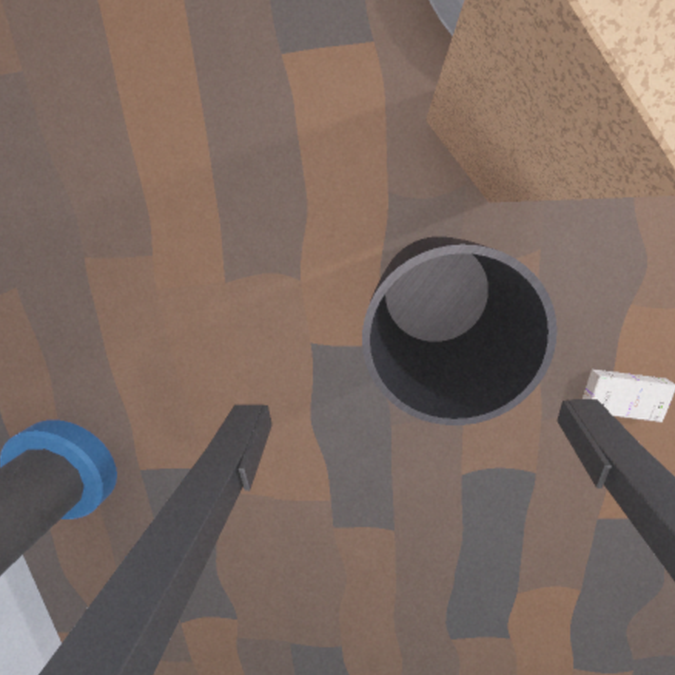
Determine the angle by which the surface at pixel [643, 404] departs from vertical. 90 degrees
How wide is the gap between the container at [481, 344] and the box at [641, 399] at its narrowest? 8.7 centimeters
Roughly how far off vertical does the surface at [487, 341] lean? 3 degrees
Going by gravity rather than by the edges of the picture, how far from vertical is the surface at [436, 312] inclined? 90 degrees
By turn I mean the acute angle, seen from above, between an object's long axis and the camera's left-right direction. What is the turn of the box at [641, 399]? 5 degrees
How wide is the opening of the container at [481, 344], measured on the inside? 7.9 centimeters
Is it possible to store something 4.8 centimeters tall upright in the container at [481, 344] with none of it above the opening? yes
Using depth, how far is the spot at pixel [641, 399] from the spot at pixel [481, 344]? 12.9 centimeters
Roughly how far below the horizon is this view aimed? 69 degrees
